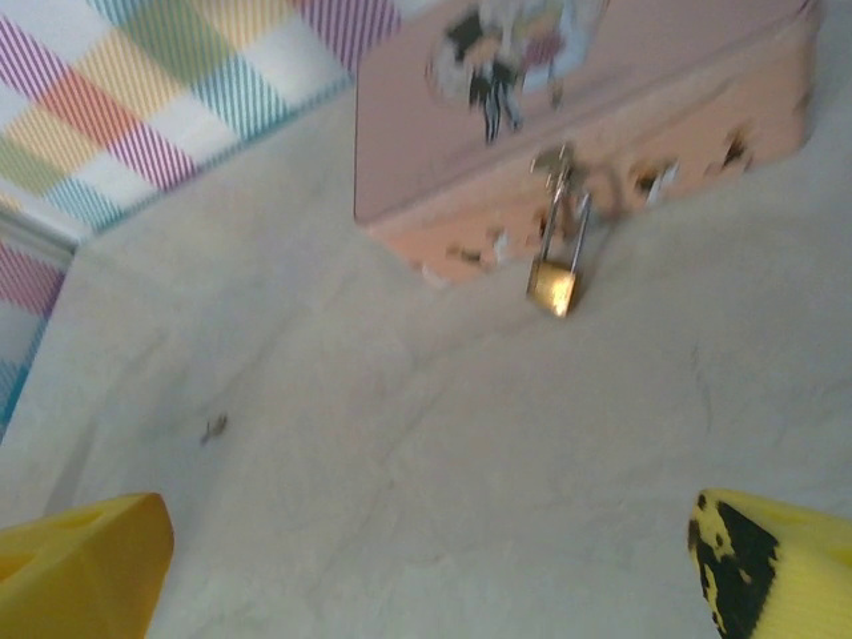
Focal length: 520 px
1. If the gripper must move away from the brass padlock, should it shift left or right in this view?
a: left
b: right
a
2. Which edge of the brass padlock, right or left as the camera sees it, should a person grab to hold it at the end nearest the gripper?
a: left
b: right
a
